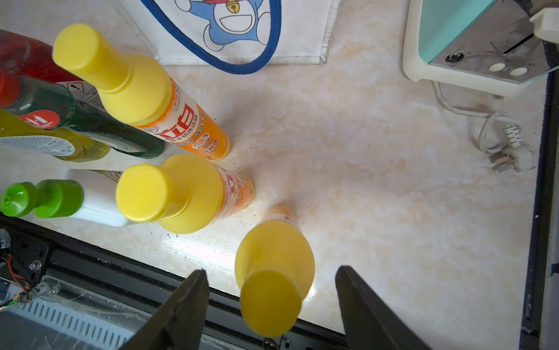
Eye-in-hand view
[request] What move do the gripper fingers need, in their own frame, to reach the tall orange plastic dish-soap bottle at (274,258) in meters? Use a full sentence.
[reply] The move that takes the tool tip to the tall orange plastic dish-soap bottle at (274,258), in its own frame, is 0.001 metres right, 0.000 metres up and 0.012 metres forward.
